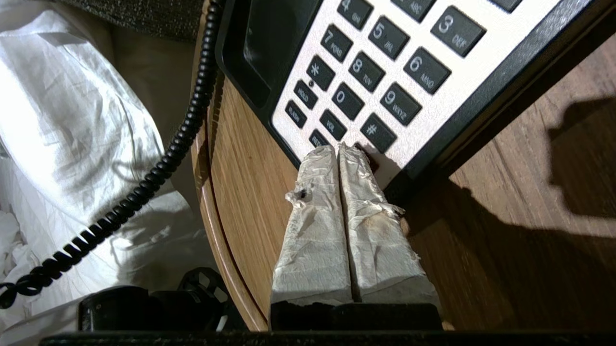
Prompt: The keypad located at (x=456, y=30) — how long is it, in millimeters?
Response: 14 mm

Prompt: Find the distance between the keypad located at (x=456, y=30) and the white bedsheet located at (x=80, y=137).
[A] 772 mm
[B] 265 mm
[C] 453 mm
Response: C

